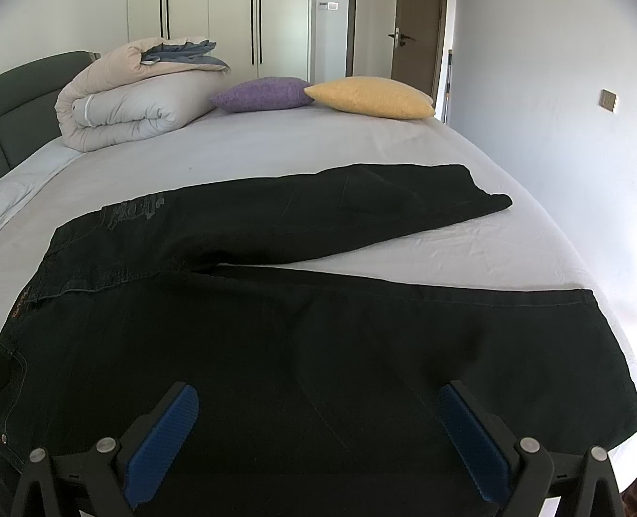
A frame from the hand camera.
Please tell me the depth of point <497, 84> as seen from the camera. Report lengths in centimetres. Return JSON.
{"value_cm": 160.1}
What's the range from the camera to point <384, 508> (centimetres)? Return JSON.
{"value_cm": 12.2}
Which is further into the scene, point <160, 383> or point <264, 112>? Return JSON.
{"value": "point <264, 112>"}
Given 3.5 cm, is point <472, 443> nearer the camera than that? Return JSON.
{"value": false}
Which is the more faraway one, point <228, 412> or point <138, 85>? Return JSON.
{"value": "point <138, 85>"}
